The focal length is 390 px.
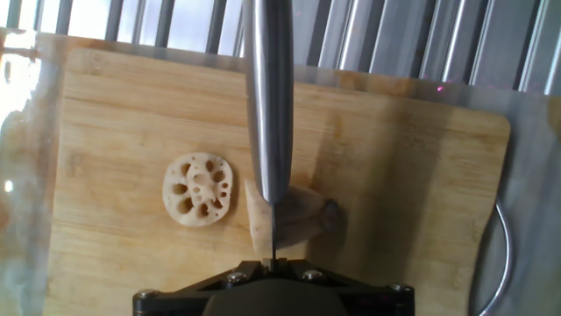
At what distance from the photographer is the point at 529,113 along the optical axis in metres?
0.308

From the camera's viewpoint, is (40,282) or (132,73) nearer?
(132,73)

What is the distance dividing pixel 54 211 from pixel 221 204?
13.2cm

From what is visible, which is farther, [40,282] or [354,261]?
[40,282]

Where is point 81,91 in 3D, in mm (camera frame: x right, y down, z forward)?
(-152, -47, 301)

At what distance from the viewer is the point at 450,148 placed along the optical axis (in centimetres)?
29.6

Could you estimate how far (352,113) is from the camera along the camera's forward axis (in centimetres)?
29.6

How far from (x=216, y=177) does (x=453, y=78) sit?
0.653 ft

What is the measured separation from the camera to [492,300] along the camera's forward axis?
31.8 centimetres

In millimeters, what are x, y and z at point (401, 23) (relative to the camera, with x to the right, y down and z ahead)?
(91, -101, 307)

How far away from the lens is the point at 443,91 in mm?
308

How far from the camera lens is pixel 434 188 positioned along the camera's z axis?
0.982 feet

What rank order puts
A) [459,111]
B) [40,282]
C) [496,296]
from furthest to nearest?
1. [40,282]
2. [496,296]
3. [459,111]

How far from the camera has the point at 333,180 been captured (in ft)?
0.988

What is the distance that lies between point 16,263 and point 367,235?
0.294 m

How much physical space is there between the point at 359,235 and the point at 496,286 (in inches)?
4.75

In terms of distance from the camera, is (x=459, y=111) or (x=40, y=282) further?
(x=40, y=282)

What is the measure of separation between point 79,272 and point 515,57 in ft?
1.247

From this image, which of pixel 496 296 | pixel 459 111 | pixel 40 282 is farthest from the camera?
pixel 40 282

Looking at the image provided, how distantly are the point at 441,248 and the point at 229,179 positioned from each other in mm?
170

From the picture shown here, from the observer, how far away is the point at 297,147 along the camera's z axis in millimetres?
299

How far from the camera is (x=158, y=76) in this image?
11.74 inches

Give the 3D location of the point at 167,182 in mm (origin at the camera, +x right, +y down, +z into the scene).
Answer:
(-83, 20, 286)
